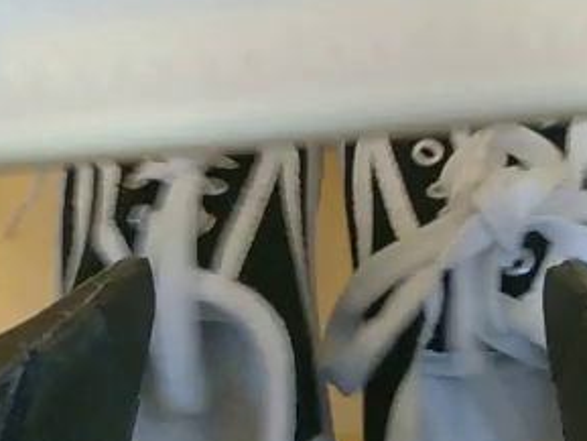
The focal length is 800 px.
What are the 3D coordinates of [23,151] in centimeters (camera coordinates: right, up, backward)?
(-2.4, 0.6, -7.3)

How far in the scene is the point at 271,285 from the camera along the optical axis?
0.647ft

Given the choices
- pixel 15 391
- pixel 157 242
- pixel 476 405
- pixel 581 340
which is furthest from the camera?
pixel 157 242

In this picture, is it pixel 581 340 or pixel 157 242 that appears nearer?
pixel 581 340

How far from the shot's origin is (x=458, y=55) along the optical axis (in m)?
0.071

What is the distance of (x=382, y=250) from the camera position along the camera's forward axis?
0.648ft

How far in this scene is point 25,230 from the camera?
283 mm

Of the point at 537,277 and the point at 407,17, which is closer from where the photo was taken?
the point at 407,17

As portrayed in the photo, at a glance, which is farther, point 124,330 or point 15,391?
point 124,330

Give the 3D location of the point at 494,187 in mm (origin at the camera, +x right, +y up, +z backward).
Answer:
(49, 8, -190)

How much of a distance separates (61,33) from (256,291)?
0.122 meters

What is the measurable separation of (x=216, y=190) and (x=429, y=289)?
0.204 feet

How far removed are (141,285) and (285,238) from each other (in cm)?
7.1

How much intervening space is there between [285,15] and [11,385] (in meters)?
0.052

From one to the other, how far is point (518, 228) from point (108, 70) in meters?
0.135

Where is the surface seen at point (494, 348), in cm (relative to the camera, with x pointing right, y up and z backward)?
(4.6, -2.9, -17.9)

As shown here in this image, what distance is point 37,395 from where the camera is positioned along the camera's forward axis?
0.322 feet

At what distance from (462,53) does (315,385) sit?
13.8cm

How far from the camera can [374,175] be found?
220mm

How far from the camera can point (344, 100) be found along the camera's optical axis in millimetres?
70

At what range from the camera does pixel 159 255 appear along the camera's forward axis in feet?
0.633

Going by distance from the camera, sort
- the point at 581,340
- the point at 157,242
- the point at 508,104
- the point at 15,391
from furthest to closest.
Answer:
the point at 157,242 > the point at 581,340 > the point at 15,391 > the point at 508,104

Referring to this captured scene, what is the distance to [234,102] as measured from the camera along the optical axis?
7.1 cm
